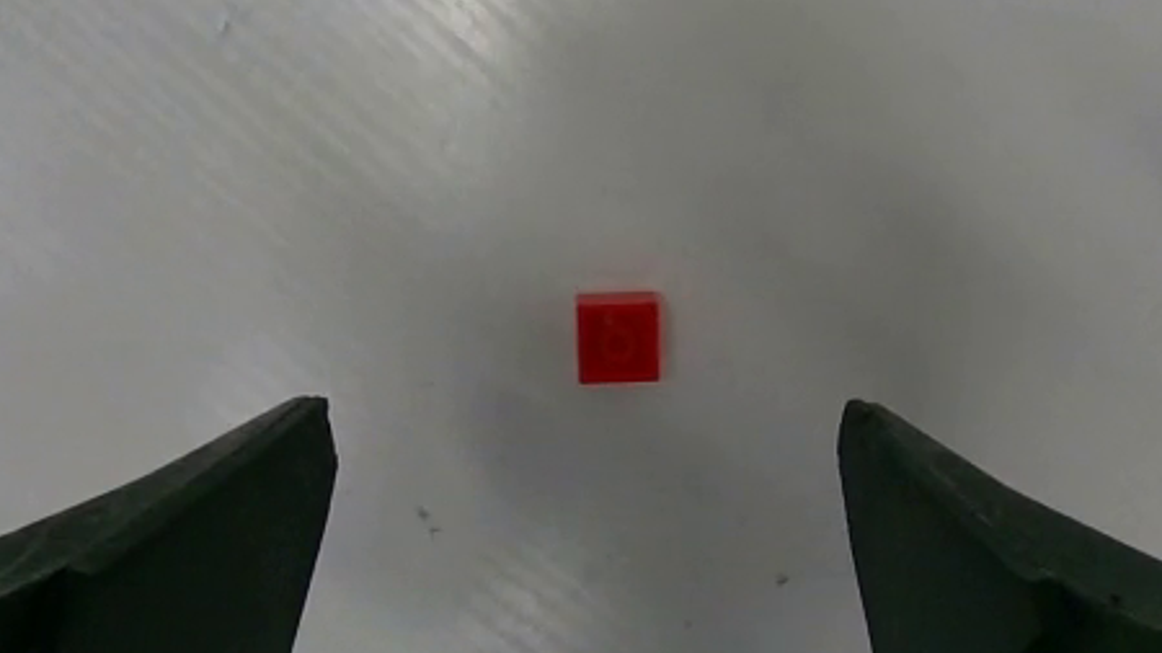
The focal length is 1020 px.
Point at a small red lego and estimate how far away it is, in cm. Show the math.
Position in the image: (618, 339)
Edge pixels: (619, 292), (619, 383)
Size in the image = 383 − 292 = 91 px
Physical size ≈ 1.8 cm
Depth = focal length × physical size ÷ size in the image = 1020 × 1.8 ÷ 91 = 20.2 cm
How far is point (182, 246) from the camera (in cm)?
19.7
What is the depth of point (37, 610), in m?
0.076
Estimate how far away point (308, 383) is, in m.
0.205
